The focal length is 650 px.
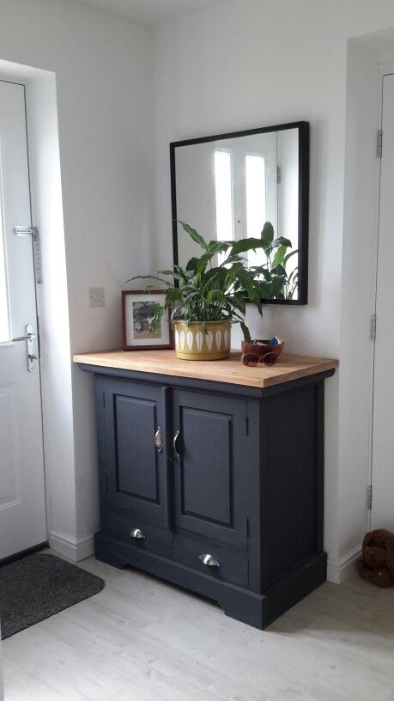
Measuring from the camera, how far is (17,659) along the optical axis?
224 cm

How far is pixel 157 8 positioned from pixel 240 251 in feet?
3.87

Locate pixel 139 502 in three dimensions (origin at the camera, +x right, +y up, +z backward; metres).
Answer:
(-0.24, -0.64, -2.74)

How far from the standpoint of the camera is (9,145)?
275 centimetres

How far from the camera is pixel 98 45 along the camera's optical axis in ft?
9.30

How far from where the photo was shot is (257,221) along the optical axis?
2.73 meters

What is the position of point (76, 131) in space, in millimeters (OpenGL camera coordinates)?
(-515, 936, -2781)

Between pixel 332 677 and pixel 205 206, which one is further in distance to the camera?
pixel 205 206

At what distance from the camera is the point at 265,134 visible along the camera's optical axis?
8.70ft

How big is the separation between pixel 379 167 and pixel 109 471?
1715 mm

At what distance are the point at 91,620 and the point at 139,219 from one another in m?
1.78

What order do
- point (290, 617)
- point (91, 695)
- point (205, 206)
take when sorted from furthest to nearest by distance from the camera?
point (205, 206)
point (290, 617)
point (91, 695)

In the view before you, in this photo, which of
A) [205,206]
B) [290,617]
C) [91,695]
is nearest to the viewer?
[91,695]

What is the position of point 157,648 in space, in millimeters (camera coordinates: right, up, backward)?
(-138, -1037, -2262)

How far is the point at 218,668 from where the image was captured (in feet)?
7.04

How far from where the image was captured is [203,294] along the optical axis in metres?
2.57

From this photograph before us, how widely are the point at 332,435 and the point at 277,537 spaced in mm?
476

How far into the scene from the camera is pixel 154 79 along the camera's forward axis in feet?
10.1

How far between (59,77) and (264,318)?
1318mm

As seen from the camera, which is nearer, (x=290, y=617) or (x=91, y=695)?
(x=91, y=695)

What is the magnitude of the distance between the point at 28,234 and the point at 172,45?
1098mm

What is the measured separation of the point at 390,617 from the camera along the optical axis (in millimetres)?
2414

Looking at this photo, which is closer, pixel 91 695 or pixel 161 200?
pixel 91 695
